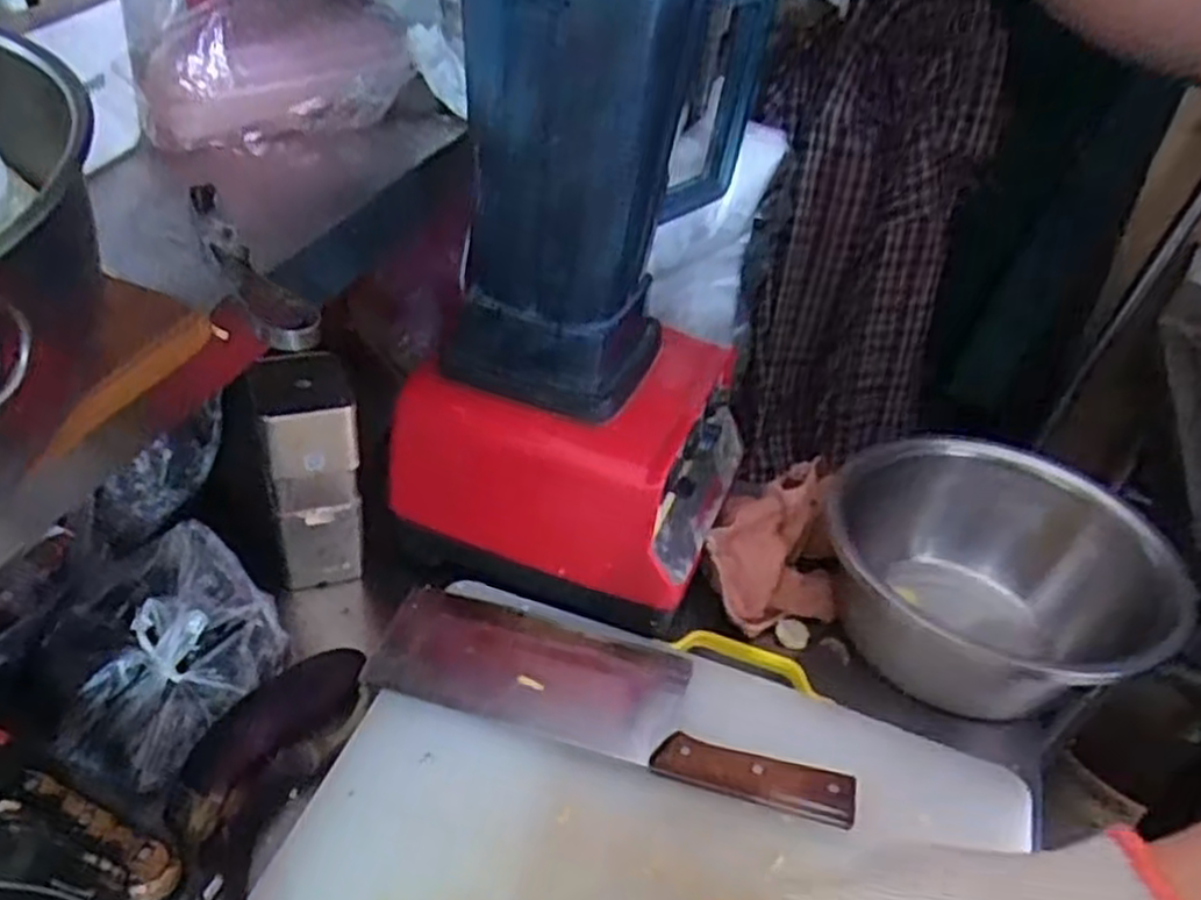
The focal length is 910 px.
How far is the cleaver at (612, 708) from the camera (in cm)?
59.5
